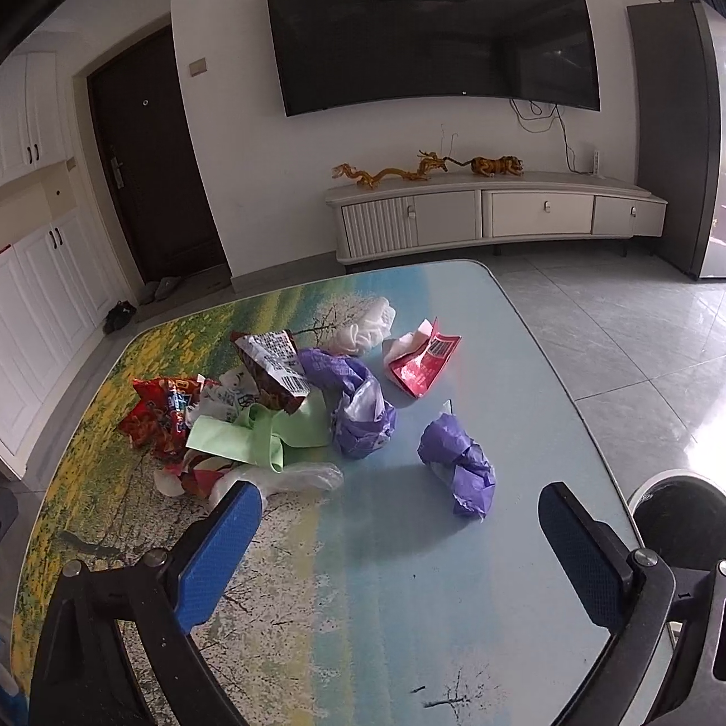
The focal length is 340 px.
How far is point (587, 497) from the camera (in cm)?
19.4
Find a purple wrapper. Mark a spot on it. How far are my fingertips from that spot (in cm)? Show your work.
Where the fingertips would meet: at (402, 483), depth ≈ 12.9 cm
Purple wrapper: at (447, 444), depth ≈ 20.0 cm
Forward = object depth - fingertip depth = 20.0 - 12.9 = 7.1 cm
Right of the fingertips ≈ 2.7 cm
Down from the fingertips ≈ -0.4 cm
Total distance = sqrt(forward^2 + right^2 + down^2) = sqrt(7.1^2 + 2.7^2 + (-0.4)^2) = 7.6 cm
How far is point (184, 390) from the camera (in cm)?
24.8
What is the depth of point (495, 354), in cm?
30.7
